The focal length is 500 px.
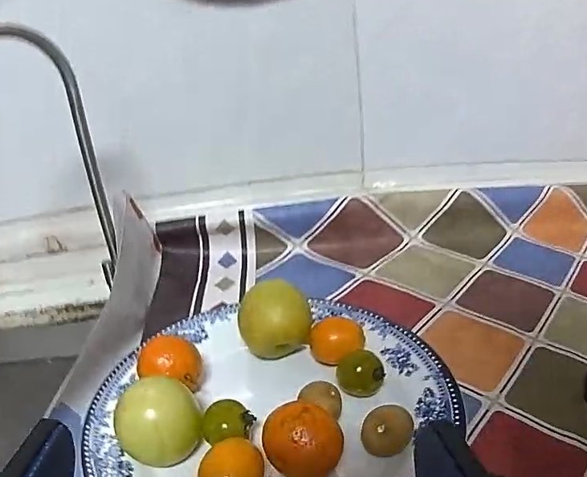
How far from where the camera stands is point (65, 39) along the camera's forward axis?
378 millimetres

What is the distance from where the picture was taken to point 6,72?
1.247ft

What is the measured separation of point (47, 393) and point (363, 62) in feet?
1.268

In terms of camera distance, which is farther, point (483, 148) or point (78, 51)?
point (483, 148)

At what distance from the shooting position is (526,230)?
18.33 inches

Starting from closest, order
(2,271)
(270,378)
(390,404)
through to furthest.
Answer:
(390,404) < (270,378) < (2,271)

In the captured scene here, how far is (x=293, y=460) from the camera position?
22.1 cm

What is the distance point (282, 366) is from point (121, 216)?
174mm

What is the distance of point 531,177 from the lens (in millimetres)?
483

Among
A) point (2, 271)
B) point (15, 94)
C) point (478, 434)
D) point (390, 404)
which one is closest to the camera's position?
point (478, 434)

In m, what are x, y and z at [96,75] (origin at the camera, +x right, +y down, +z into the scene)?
(-0.170, -0.148, 0.397)

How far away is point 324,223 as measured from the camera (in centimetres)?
45.2

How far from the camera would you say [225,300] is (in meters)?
0.395

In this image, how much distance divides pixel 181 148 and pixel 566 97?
1.315 feet

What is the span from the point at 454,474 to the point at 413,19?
41.2 cm

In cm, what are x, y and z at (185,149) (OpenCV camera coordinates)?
(-9.8, -8.2, 44.0)

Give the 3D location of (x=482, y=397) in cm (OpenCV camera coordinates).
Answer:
(11.9, 9.5, 27.9)

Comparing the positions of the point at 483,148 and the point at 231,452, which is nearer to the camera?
the point at 231,452

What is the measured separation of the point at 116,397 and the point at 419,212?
316 mm

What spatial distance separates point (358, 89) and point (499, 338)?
0.809 feet

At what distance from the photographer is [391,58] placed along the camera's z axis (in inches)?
16.71

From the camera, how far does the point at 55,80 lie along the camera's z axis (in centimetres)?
39.3

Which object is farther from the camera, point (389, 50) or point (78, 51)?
point (389, 50)
